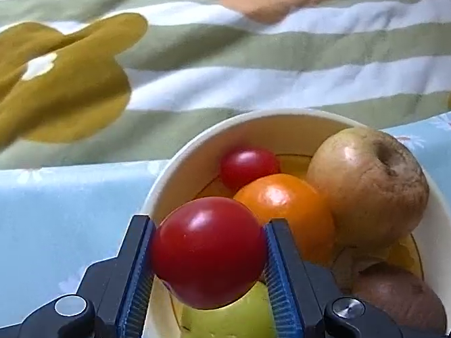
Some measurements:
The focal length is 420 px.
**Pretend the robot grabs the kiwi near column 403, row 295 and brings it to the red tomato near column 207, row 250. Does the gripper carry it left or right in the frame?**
left

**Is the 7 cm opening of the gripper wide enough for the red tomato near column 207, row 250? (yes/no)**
Yes

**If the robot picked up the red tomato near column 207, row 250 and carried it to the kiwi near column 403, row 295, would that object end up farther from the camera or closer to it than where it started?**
farther

